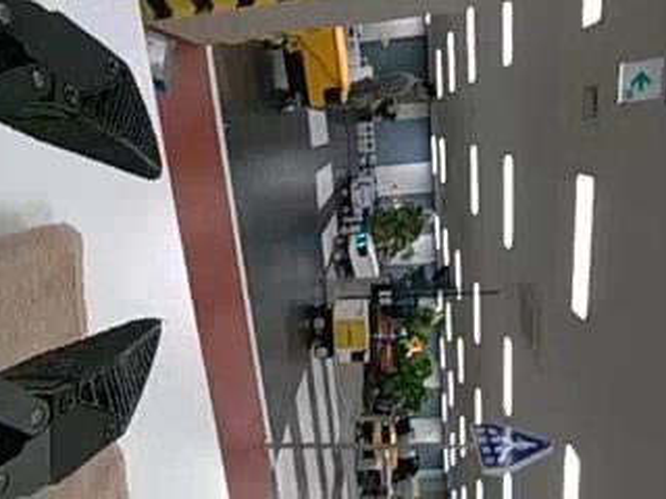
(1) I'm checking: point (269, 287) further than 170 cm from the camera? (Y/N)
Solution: Y
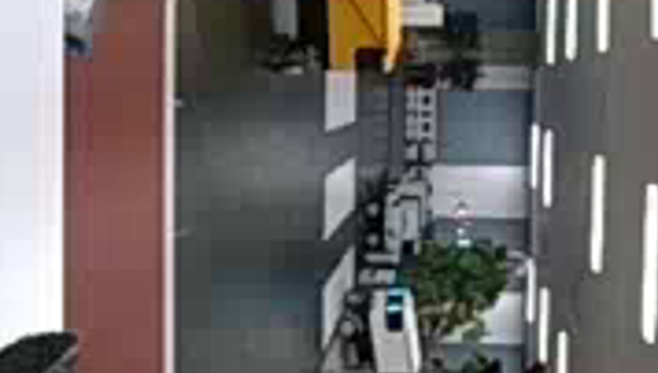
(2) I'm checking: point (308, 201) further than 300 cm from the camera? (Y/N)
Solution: Y
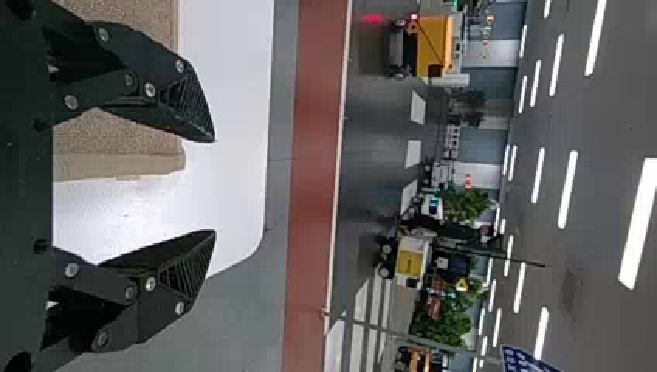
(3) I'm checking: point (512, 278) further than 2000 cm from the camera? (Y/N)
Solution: N
